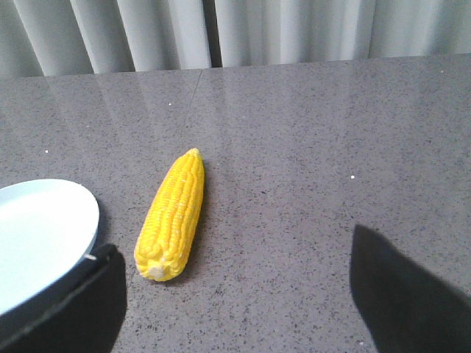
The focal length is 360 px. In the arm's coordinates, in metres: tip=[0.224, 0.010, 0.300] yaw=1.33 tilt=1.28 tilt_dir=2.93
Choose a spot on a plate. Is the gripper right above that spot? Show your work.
Plate: pixel (49, 216)
Going straight down, the gripper lands: below the picture
Offset right in the picture ≈ -0.235 m
Offset up in the picture ≈ 0.221 m
Picture right, in the arm's axes = (cos(yaw), sin(yaw)) = (cos(1.33), sin(1.33)) = (0.238, 0.971)
Picture up, in the arm's axes = (-sin(yaw), cos(yaw)) = (-0.971, 0.238)
Move = offset right * picture right + offset up * picture up = -0.235 * (0.238, 0.971) + 0.221 * (-0.971, 0.238) = (-0.271, -0.176) m
Target = tip + move = (0.224, 0.010) + (-0.271, -0.176) = (-0.047, -0.166) m
Distance to move = sqrt((-0.271)^2 + (-0.176)^2) = 0.323 m
Lined up (within 0.02 m)? 0.323 >= 0.02, so no
